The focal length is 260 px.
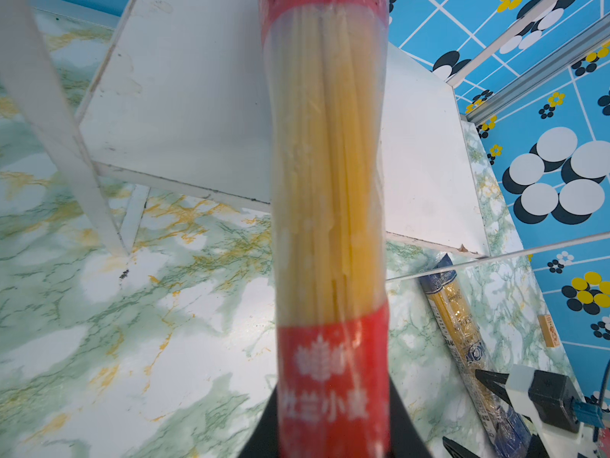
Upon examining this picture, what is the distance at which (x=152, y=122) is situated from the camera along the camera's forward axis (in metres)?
0.121

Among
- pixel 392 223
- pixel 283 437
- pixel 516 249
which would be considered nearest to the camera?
pixel 283 437

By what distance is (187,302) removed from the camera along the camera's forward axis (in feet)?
0.842

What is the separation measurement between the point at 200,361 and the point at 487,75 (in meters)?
0.756

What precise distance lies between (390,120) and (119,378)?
28.9cm

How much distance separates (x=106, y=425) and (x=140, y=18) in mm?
254

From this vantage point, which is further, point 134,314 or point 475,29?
point 475,29

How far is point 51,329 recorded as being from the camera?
0.217 m

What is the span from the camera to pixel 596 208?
50.2 centimetres

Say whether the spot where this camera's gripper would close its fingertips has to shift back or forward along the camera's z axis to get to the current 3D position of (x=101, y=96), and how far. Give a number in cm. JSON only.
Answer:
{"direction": "forward", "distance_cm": 1.8}

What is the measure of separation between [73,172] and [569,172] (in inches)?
33.14

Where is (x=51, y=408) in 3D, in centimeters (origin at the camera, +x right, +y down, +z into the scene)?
(-17.2, 11.5, 20.7)

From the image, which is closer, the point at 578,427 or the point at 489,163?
the point at 578,427

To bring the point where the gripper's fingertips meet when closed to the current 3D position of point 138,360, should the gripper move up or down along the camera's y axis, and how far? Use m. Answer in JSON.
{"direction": "down", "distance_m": 0.054}

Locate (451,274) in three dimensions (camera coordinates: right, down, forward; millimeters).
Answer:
(231, 67, 380)

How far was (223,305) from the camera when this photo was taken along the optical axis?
0.881 ft

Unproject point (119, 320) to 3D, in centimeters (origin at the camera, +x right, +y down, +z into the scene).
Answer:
(-14.9, 6.9, 23.3)

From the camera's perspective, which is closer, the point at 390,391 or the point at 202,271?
the point at 390,391

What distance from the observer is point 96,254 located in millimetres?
238

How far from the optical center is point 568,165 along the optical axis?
0.532 meters

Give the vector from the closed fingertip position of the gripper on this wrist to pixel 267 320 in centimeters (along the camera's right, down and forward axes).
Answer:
(-4.8, 4.4, 18.6)

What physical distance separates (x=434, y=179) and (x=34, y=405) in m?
0.329

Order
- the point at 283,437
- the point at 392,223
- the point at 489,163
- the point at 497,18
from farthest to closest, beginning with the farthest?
the point at 489,163
the point at 497,18
the point at 392,223
the point at 283,437

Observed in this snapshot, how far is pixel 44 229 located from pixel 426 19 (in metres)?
0.551

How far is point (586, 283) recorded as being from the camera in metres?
0.532

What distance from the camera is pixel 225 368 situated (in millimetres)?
256

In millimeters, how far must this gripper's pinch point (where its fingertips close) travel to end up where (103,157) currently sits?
115
